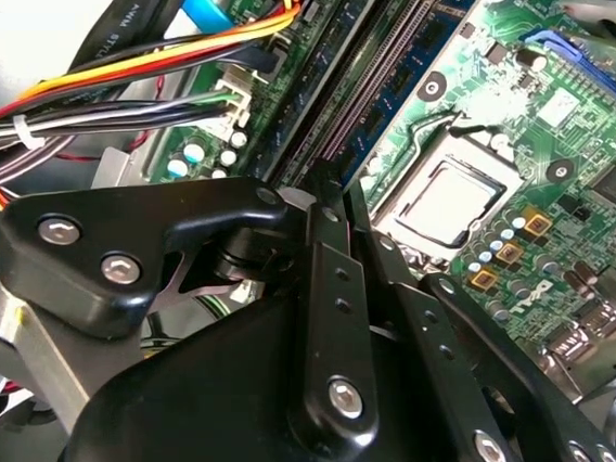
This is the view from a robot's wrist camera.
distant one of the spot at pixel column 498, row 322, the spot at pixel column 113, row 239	the spot at pixel column 498, row 322
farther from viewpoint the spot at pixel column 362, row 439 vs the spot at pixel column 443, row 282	the spot at pixel column 443, row 282
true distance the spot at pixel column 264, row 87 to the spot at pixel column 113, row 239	0.10 meters
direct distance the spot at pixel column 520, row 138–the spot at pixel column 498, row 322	0.11 meters
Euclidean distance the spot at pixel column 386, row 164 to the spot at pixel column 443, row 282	0.07 meters
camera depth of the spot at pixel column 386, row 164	0.18 meters
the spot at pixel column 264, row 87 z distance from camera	0.16 meters
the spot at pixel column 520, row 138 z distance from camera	0.18 meters
